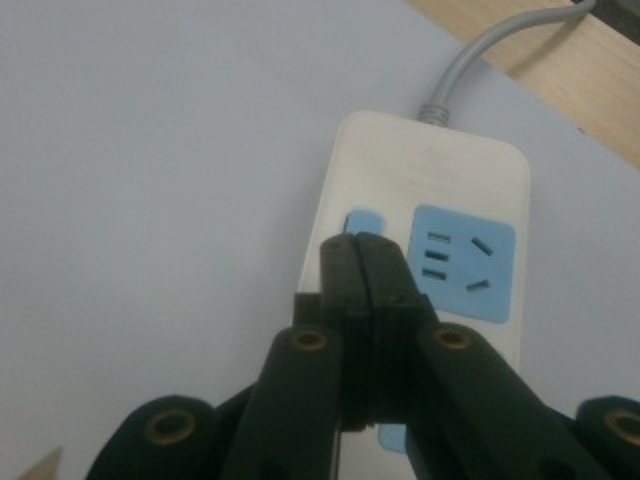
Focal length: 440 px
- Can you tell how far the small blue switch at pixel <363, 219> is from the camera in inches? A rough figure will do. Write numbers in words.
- Six inches.
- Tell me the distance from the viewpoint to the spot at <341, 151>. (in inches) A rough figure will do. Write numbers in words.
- Six inches.
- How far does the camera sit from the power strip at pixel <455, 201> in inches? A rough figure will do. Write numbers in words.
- Six inches.
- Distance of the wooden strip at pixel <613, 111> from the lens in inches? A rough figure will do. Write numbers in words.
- Ten inches.
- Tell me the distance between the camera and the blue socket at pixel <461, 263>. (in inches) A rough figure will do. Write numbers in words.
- Six inches.
